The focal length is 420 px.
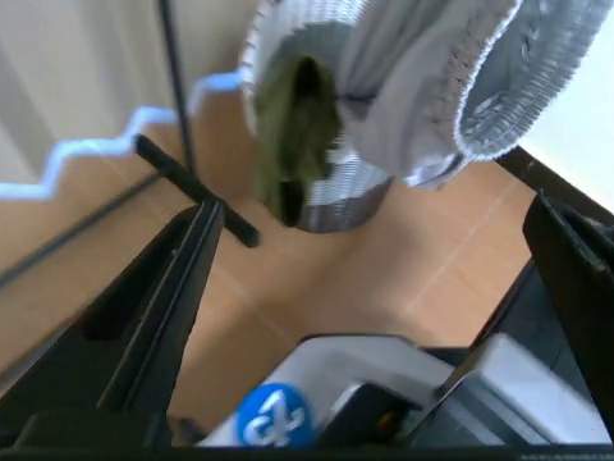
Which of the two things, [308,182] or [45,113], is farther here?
[45,113]

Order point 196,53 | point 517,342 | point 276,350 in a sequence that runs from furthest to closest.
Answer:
point 196,53
point 276,350
point 517,342

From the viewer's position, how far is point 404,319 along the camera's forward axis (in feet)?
3.074

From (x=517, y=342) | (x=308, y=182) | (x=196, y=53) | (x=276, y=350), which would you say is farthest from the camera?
(x=196, y=53)

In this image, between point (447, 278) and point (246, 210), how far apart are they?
51.4 cm

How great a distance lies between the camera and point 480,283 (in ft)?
3.313

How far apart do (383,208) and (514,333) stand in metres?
0.693

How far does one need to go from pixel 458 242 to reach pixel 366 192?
340 millimetres

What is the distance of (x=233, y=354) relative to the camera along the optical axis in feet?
2.794

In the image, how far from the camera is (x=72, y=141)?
0.998 m

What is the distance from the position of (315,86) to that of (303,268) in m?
0.486

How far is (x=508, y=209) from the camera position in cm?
113.4

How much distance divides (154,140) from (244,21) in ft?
1.283

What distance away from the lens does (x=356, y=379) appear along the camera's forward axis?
1.874ft

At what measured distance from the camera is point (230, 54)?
1.161m

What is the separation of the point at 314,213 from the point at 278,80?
15.42 inches

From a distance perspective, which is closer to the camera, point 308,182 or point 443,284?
point 308,182

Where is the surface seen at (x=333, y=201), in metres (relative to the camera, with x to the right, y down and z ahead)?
(0.056, -0.060, 0.855)

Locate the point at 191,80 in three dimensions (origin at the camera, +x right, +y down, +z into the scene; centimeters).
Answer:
(-29.6, -39.0, 110.8)

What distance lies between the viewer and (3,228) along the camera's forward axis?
0.924 metres

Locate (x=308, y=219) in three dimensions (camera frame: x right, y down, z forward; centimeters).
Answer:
(0.7, -2.5, 94.1)

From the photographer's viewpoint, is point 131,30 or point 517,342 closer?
point 517,342

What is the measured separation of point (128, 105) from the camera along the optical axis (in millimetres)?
1014
